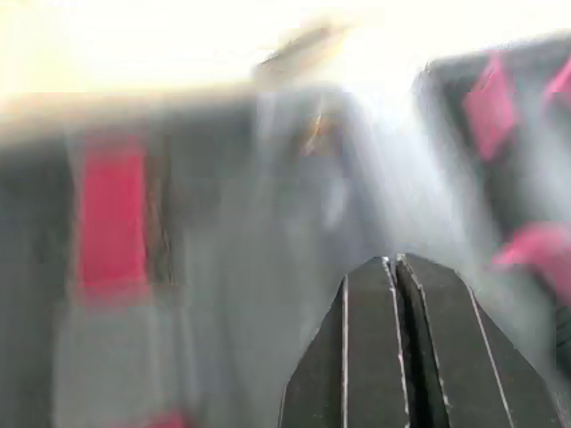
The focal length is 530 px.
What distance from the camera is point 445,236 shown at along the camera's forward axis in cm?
13.6

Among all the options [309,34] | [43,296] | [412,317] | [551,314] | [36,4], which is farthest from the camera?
[36,4]

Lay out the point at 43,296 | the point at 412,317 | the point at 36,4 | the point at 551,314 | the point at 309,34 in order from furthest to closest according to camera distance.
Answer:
1. the point at 36,4
2. the point at 309,34
3. the point at 43,296
4. the point at 551,314
5. the point at 412,317

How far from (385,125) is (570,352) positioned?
0.083 m

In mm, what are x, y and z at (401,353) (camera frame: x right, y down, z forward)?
(15, 18, 65)

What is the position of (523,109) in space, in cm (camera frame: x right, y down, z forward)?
(7.3, -3.3, 15.5)

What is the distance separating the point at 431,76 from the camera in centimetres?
16.7

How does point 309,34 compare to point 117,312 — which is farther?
point 309,34

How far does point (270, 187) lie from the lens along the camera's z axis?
0.164m

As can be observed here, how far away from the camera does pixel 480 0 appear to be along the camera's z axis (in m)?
0.217

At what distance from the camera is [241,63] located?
211 mm

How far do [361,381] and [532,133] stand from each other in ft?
0.388

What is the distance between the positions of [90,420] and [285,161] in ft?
0.293

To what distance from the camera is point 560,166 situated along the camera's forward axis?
142 millimetres

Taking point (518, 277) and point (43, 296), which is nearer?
point (518, 277)

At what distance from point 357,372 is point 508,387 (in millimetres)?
18

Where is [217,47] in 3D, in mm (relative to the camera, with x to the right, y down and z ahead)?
(-27, -67, 219)

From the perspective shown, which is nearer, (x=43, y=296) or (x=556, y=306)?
(x=556, y=306)

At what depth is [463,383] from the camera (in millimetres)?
59

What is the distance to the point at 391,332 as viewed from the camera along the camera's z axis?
0.224 ft

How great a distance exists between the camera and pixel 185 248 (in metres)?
0.154

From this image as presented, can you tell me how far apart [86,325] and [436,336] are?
9.9cm
